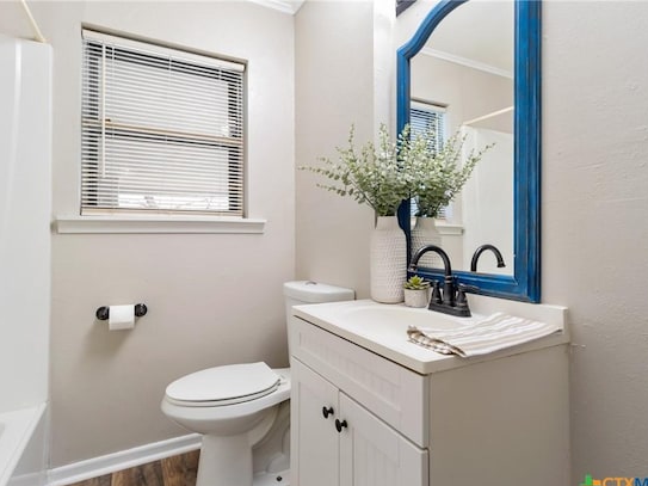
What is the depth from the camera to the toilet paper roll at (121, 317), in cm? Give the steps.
Edge pixels: (108, 317), (136, 317)
True size parallel to the image plane ≈ 12.3 cm
Size in the image = 136 - 108 = 28 px
Focal length ≈ 350 px
Distance from the camera = focal length × true size / size in the image = 350 × 12.3 / 28 = 153.8 cm
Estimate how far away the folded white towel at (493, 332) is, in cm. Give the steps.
Edge pixels: (416, 344), (553, 324)
True size parallel to the image plane ≈ 30.6 cm
Size in the image = √((553 - 416)² + (344 - 324)²) = 138 px
Distance from the camera = focal length × true size / size in the image = 350 × 30.6 / 138 = 77.6 cm
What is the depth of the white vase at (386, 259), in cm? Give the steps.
Edge pixels: (388, 216), (388, 303)
True size parallel to the image plane ≈ 31.2 cm
Size in the image = 303 - 216 = 87 px
Distance from the camera = focal length × true size / size in the image = 350 × 31.2 / 87 = 125.5 cm
